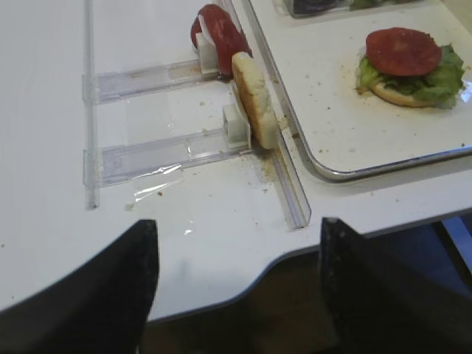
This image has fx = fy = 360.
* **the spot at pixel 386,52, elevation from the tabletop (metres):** 0.03
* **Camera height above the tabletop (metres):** 0.28
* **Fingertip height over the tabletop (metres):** 0.17
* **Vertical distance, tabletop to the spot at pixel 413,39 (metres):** 0.04
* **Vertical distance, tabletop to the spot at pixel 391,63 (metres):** 0.03
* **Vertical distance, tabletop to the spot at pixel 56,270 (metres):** 0.00
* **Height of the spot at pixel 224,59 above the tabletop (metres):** 0.03
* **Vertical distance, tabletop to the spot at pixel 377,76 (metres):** 0.02
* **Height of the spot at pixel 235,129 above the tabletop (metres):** 0.03
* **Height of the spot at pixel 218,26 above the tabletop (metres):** 0.06
